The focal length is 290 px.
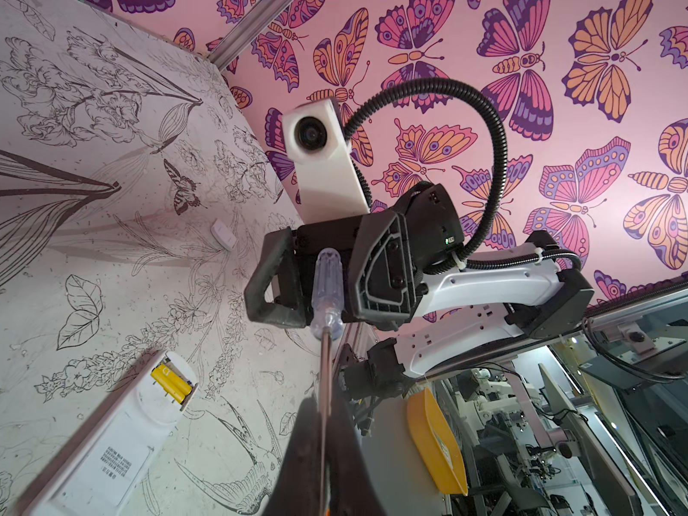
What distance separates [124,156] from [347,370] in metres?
0.514

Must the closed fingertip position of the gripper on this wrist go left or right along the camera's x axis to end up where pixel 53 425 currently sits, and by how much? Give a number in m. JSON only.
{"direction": "left", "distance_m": 0.215}

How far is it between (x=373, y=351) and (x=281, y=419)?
21.2 cm

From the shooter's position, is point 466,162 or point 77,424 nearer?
point 77,424

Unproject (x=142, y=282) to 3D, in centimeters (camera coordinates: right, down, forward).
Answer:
(-23.1, 2.6, 31.5)

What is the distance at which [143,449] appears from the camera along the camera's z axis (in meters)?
0.242

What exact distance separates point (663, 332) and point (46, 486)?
107.6 cm

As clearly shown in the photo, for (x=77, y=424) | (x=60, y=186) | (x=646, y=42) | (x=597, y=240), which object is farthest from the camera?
(x=597, y=240)

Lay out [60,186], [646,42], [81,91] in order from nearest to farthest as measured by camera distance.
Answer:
[60,186] → [81,91] → [646,42]

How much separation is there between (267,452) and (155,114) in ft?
1.650

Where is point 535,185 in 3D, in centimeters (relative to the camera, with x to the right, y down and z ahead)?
(44.1, -16.0, 70.8)

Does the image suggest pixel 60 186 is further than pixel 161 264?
No

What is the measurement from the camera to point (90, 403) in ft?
0.764

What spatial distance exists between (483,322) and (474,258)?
12.7 cm

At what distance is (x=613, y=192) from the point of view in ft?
2.239

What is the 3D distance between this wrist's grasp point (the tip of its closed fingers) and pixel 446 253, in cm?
21.4

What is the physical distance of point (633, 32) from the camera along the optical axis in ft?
1.964

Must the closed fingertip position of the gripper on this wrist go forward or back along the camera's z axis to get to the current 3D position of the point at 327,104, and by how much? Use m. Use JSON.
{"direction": "forward", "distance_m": 0.083}

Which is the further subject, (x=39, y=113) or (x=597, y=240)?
(x=597, y=240)

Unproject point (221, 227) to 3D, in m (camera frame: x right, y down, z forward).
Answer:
(-0.206, -0.048, 0.469)

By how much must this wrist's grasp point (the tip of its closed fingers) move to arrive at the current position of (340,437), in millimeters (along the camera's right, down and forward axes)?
(7, -5, -18)

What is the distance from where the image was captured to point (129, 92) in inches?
16.24

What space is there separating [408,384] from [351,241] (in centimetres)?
41.0

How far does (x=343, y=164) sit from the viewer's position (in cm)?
19.4

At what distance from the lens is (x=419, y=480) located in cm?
74.4

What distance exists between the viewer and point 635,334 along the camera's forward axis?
73.3 cm

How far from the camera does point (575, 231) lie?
72.2 centimetres
